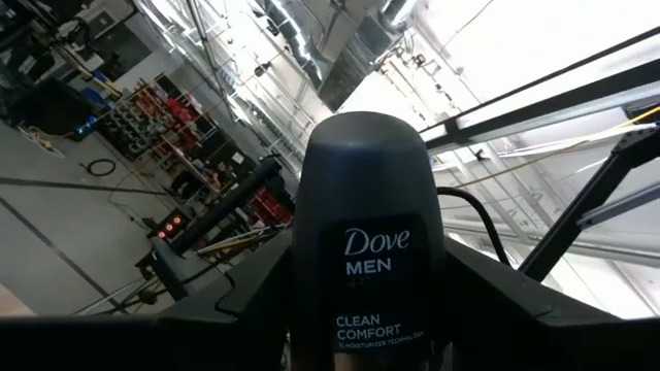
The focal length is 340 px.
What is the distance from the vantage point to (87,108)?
431.9 centimetres

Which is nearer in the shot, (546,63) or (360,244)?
(360,244)

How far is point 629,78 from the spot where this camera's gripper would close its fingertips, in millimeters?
1924

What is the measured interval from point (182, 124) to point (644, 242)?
570.7 centimetres

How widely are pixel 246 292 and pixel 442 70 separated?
3444mm

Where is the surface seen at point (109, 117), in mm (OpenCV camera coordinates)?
(-3255, -1042, 4837)

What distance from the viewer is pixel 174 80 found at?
5177mm

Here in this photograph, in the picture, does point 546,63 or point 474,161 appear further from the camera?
point 474,161

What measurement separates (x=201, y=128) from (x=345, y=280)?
563.6 centimetres

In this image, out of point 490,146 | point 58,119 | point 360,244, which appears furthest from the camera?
point 58,119

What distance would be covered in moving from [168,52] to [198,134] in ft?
4.424

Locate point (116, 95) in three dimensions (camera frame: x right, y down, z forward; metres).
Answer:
(-3.160, -1.372, 4.828)

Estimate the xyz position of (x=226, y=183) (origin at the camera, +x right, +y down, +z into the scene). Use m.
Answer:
(-1.662, -0.083, 5.224)

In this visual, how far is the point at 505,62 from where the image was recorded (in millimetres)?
2599

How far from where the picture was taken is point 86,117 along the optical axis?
4.330 meters

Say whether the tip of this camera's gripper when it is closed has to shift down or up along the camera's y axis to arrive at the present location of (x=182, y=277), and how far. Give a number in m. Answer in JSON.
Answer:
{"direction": "down", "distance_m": 0.226}

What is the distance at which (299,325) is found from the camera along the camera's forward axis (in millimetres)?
83

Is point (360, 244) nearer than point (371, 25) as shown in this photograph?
Yes

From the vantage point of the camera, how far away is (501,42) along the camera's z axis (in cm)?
251.7

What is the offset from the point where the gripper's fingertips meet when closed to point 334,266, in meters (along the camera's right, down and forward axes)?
(-0.010, -0.001, -0.031)

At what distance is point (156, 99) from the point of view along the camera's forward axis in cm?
505.4

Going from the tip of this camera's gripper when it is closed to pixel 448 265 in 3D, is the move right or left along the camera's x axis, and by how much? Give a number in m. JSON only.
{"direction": "right", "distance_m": 0.021}

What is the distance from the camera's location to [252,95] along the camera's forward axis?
533.3cm

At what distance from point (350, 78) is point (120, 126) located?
3.508 metres

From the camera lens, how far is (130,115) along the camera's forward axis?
4.917 metres

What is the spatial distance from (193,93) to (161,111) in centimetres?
56.3

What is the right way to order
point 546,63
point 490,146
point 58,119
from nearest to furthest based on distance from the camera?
point 546,63, point 490,146, point 58,119
